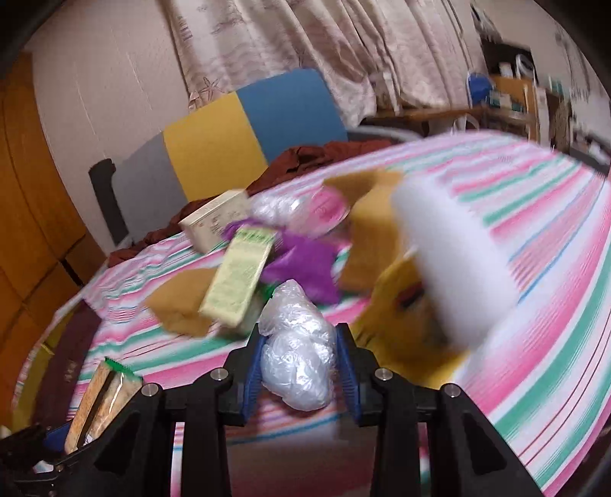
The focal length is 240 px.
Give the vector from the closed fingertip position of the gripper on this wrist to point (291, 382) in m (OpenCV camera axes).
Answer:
(-0.005, 0.013, -0.037)

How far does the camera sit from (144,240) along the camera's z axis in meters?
0.612

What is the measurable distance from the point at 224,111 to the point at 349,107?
0.621 meters

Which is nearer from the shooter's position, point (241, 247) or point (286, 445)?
point (286, 445)

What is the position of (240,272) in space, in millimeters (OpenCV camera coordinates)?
(-40, 3, 157)

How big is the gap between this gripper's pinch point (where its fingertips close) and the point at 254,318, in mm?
45

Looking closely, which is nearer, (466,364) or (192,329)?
(466,364)

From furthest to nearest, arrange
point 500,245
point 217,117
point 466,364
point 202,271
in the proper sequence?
point 217,117
point 202,271
point 500,245
point 466,364

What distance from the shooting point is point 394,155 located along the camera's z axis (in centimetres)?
39.4

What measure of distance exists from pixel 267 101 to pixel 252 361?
1038mm

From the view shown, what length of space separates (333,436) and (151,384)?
8.5cm

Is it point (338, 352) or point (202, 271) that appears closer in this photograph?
point (338, 352)

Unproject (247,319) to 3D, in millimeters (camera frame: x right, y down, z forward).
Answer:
(-36, 36, 156)

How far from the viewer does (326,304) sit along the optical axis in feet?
0.539

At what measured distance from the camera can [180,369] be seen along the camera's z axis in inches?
6.11

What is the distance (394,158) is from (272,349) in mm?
411

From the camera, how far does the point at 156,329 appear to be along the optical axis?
20.9cm

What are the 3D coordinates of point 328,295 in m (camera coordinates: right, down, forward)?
(0.020, 0.020, 0.163)

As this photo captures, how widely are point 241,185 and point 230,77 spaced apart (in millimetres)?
627

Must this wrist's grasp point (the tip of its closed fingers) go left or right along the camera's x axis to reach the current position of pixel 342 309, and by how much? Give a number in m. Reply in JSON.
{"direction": "right", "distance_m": 0.028}

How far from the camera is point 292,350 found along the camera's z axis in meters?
0.097

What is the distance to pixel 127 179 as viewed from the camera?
852mm

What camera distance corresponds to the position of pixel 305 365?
95mm

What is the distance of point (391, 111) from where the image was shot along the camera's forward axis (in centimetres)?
91.8

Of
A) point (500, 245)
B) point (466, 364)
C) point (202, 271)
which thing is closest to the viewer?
point (466, 364)

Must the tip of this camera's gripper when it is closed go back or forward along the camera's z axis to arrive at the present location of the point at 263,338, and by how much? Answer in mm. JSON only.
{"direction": "back", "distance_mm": 22}

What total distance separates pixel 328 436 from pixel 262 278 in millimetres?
106
